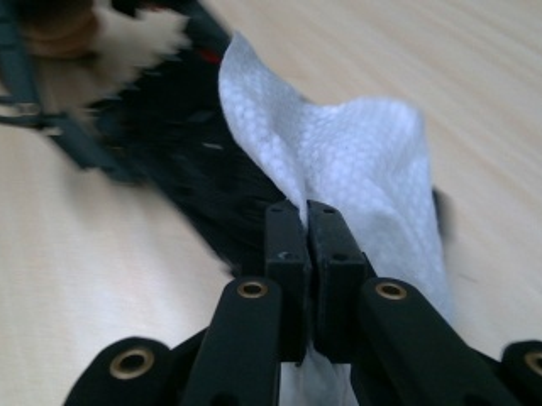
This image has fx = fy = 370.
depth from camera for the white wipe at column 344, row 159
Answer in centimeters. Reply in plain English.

Estimated at 10.7 centimetres.

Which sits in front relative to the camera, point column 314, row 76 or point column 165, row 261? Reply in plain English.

Point column 165, row 261, I think.

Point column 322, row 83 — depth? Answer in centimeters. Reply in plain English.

Approximately 20.0 centimetres.

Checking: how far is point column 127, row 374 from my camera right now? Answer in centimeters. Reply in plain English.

Its depth is about 5.2 centimetres.

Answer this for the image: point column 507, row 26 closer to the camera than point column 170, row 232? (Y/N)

N.

